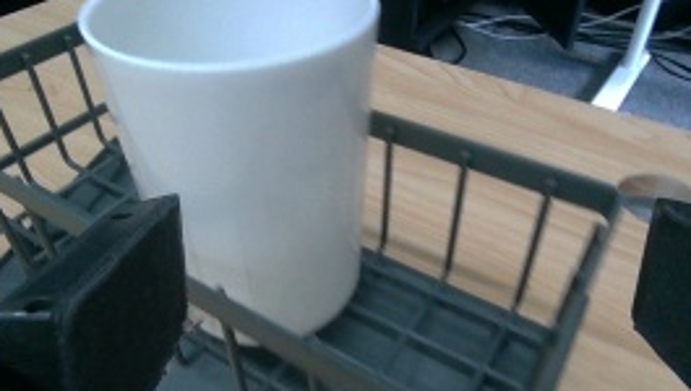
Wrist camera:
Ranking the white cup at (238, 126) and the basket at (481, 321) by depth, the farther comes out as the basket.
The distance between the camera and the spot at pixel (431, 207) comes out to 30.8 cm.
Out of the spot at pixel (684, 329) and the spot at pixel (603, 95), the one further from the camera is the spot at pixel (603, 95).
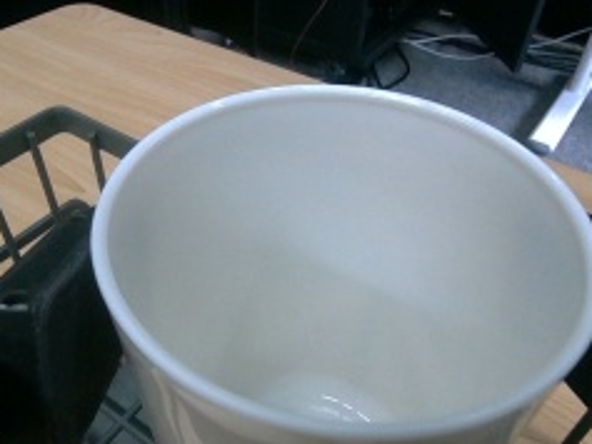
Ranking the spot at pixel (485, 106) and the spot at pixel (580, 183) by depth, the farther comes out as the spot at pixel (485, 106).
The distance between the camera and the spot at pixel (480, 28) comes out to 158.6 cm.
Out of the spot at pixel (370, 28) and the spot at pixel (16, 143), the one further from the camera is the spot at pixel (370, 28).
